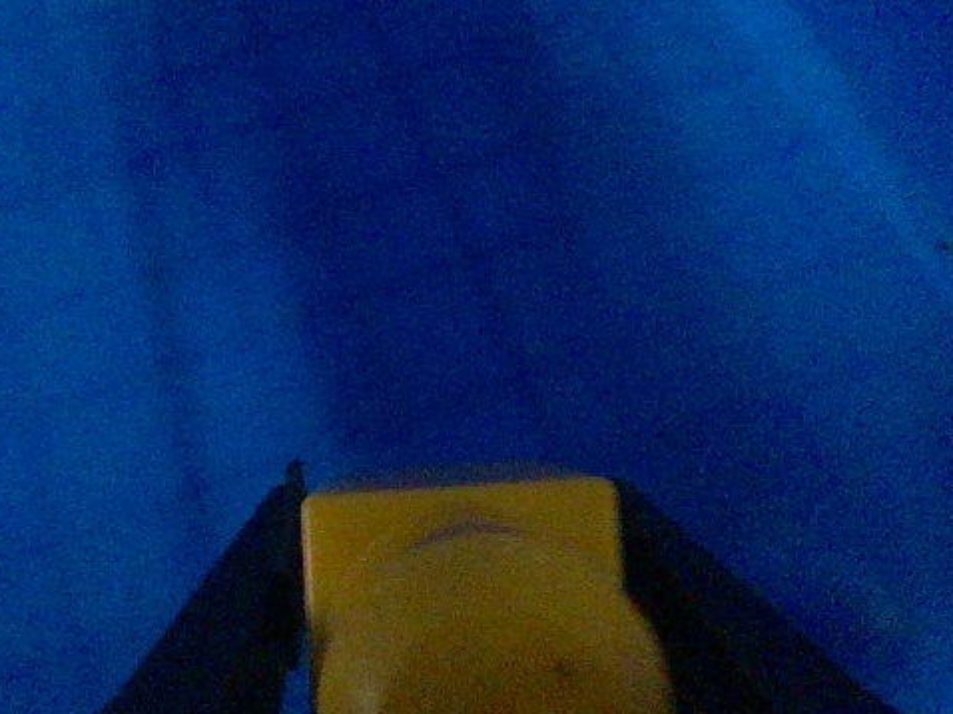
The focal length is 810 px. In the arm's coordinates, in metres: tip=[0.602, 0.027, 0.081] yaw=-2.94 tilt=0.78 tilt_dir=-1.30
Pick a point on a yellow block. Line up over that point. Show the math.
Yellow block: pixel (477, 639)
Spot straight below the gripper: (447, 525)
Offset right in the image ≈ 0.002 m
Offset up in the image ≈ -0.011 m
Image right, in the arm's axes = (cos(yaw), sin(yaw)) = (cos(-2.94), sin(-2.94)) = (-0.980, -0.200)
Image up, in the arm's axes = (-sin(yaw), cos(yaw)) = (0.200, -0.980)
Move = offset right × image right + offset up × image up = 0.002 × (-0.980, -0.200) + (-0.011) × (0.200, -0.980) = (-0.004, 0.010) m
New position = tip + move = (0.602, 0.027) + (-0.004, 0.010) = (0.598, 0.037) m
Length of the move = √((-0.004)² + 0.010²) = 0.011 m
Lined up before moving (within 0.02 m)? 0.011 < 0.02, so yes
